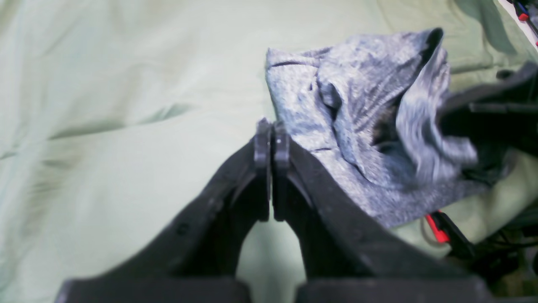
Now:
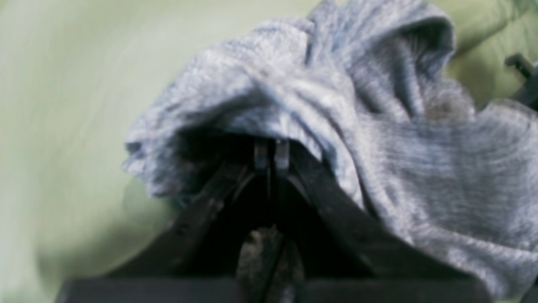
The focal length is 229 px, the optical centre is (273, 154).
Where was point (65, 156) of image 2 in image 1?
[218, 64]
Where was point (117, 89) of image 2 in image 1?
[244, 46]
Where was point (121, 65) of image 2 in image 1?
[248, 37]
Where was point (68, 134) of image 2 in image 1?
[221, 57]
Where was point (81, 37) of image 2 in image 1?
[233, 23]
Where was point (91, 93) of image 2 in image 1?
[233, 45]
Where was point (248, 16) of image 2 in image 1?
[310, 29]
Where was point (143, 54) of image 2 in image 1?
[258, 35]
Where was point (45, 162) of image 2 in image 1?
[210, 64]
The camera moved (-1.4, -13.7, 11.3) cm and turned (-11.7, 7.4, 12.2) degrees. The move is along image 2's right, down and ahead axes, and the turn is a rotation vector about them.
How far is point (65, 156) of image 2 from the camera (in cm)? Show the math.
Same point in image 1: (218, 64)
Lens distortion: small
Without the rotation = (218, 64) rotated by (11.7, -7.4, -12.2) degrees = (151, 19)
Disparity in y = 19 - 156 = -137 px
Pixels from centre = 19 - 154 = -135 px
Depth = (focal length * move down - pixels from centre * move ahead) / disparity = (229 * (-13.7) - (-135) * 11.3) / (-137) = (-3137.3 - (-1525.5)) / (-137) = -1611.8 / (-137) = 11.8 cm
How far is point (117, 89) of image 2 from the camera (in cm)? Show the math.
Same point in image 1: (244, 46)
Lens distortion: small
Without the rotation = (244, 46) rotated by (11.7, -7.4, -12.2) degrees = (176, -9)
Disparity in y = -9 - 89 = -98 px
Pixels from centre = -9 - 154 = -163 px
Depth = (focal length * move down - pixels from centre * move ahead) / disparity = (229 * (-13.7) - (-163) * 11.3) / (-98) = (-3137.3 - (-1841.9)) / (-98) = -1295.4 / (-98) = 13.2 cm
